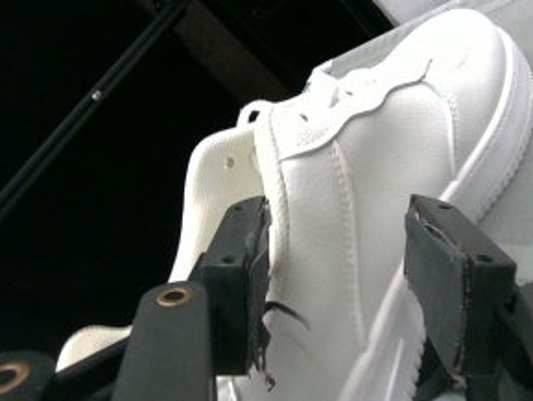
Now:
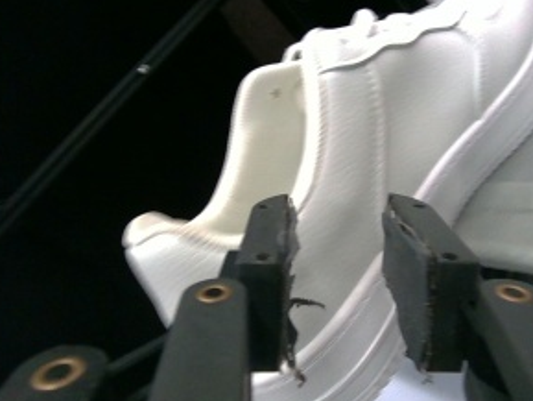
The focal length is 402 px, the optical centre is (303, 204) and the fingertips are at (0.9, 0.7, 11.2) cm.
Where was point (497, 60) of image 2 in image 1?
[468, 112]
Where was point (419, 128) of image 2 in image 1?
[392, 201]
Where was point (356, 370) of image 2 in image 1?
out of view
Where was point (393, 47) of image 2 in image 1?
[359, 115]
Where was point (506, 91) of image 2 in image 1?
[480, 145]
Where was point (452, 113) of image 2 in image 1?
[427, 177]
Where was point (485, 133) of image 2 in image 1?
[463, 193]
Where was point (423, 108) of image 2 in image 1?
[397, 175]
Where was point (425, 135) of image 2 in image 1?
[398, 208]
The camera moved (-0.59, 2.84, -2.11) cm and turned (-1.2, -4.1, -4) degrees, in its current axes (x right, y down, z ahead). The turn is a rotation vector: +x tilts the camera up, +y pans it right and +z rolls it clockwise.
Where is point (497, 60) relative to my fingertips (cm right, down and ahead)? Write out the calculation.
Match in image 1: (468, 112)
Lens distortion: small
With the camera's turn undone = (468, 112) rotated by (1.2, 4.1, 4) degrees = (510, 113)
Parallax in y = 113 − 60 = 53 px
Pixels from centre = 113 − 204 = -91 px
Depth = (focal length × move down − pixels from centre × move ahead) ÷ parallax = (402 × 2.84 − (-91) × (-2.11)) ÷ 53 = (1141.68 − 192.01) ÷ 53 = 949.67 ÷ 53 = 17.9 cm
Right of the camera = (x − centre x) × depth ÷ focal length = (497 − 303) × 17.9 ÷ 402 = 8.6 cm
Down from the camera = (y − centre y) × depth ÷ focal length = (60 − 204) × 17.9 ÷ 402 = -6.4 cm
From the fingertips = (right, down, depth) − fingertips = (8.6, -6.4, 17.9) − (0.9, 0.7, 11.2) = (7.7, -7.1, 6.7) cm
If I closed now, would that point be between the fingertips? no
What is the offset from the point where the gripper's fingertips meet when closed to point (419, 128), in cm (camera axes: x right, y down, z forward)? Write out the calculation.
Match in image 1: (392, 201)
Lens distortion: small
With the camera's turn undone = (392, 201) rotated by (1.2, 4.1, 4) degrees = (423, 200)
Parallax in y = 200 − 128 = 72 px
Pixels from centre = 200 − 204 = -4 px
Depth = (focal length × move down − pixels from centre × move ahead) ÷ parallax = (402 × 2.84 − (-4) × (-2.11)) ÷ 72 = (1141.68 − 8.44) ÷ 72 = 1133.24 ÷ 72 = 15.7 cm
Right of the camera = (x − centre x) × depth ÷ focal length = (419 − 303) × 15.7 ÷ 402 = 4.5 cm
Down from the camera = (y − centre y) × depth ÷ focal length = (128 − 204) × 15.7 ÷ 402 = -3.0 cm
From the fingertips = (right, down, depth) − fingertips = (4.5, -3.0, 15.7) − (0.9, 0.7, 11.2) = (3.6, -3.7, 4.5) cm
If I closed now, would that point be between the fingertips? no
